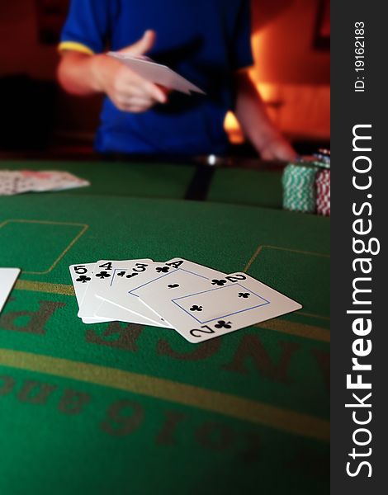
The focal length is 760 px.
Quick one: depth of the face-up card on table at pixel (214,303)? Answer: 474 millimeters
